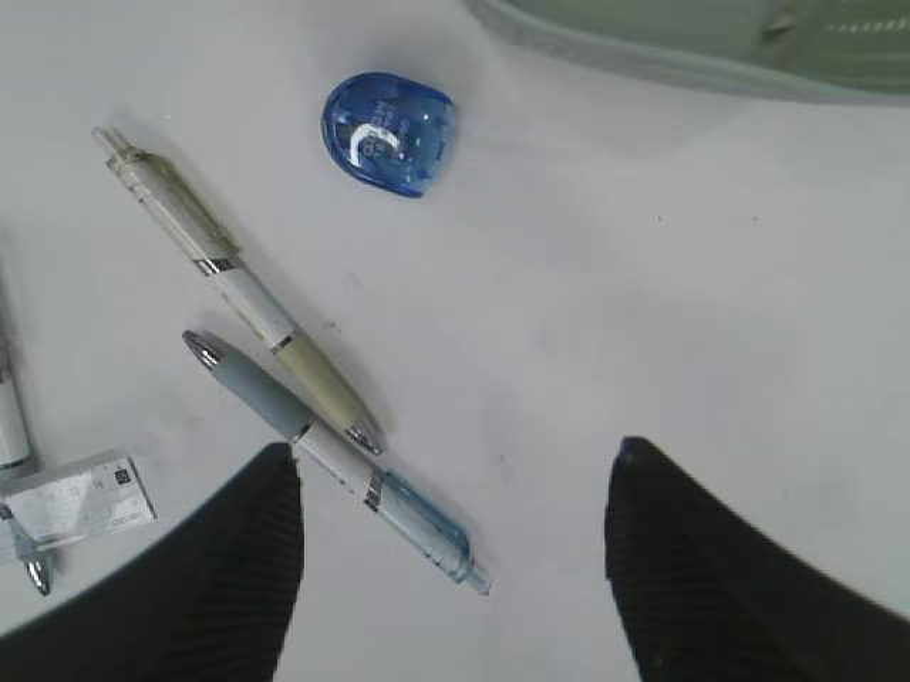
Is it wrong to say the pale yellow-green pen at (x=147, y=174) isn't to the right of the blue pencil sharpener at (x=387, y=124)? Return JSON.

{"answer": "no"}

If this image were projected onto a thin translucent screen, which side of the pale yellow-green pen at (x=147, y=174) would the blue pencil sharpener at (x=387, y=124) seem to be on, right or left, to someone standing beside the projector? Return JSON.

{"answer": "right"}

